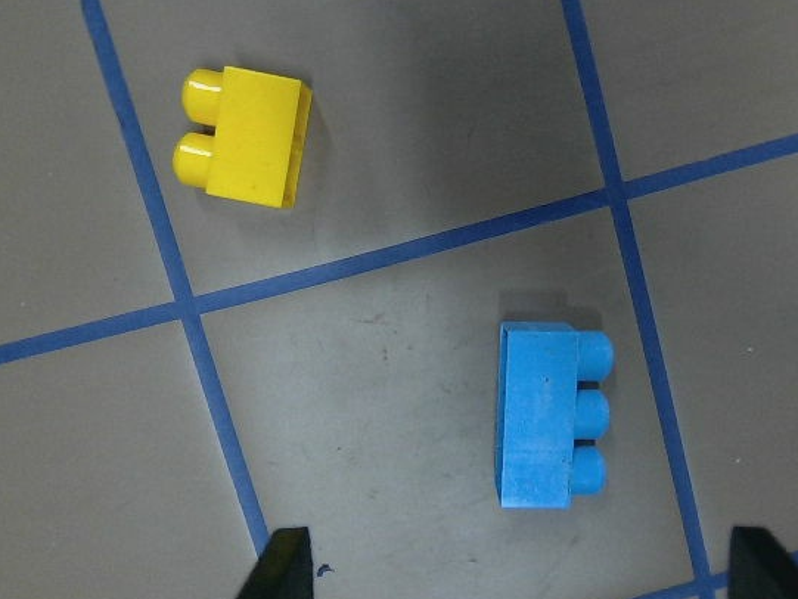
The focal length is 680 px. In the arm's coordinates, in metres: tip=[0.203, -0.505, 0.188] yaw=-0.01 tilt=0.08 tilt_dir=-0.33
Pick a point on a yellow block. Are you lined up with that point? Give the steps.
Yellow block: pixel (255, 109)
Going straight down, the gripper lands at: (468, 356)
Error right in the picture ≈ -0.099 m
Error up in the picture ≈ 0.121 m
Picture right, in the arm's axes = (cos(yaw), sin(yaw)) = (cos(-0.01), sin(-0.01)) = (1.000, -0.010)
Picture up, in the arm's axes = (-sin(yaw), cos(yaw)) = (0.010, 1.000)
Move = error right * picture right + error up * picture up = -0.099 * (1.000, -0.010) + 0.121 * (0.010, 1.000) = (-0.098, 0.122) m
Goal = tip + move = (0.203, -0.505) + (-0.098, 0.122) = (0.105, -0.383) m
Distance to move = sqrt((-0.098)^2 + 0.122^2) = 0.156 m
Lined up (within 0.02 m)? 0.156 >= 0.02, so no
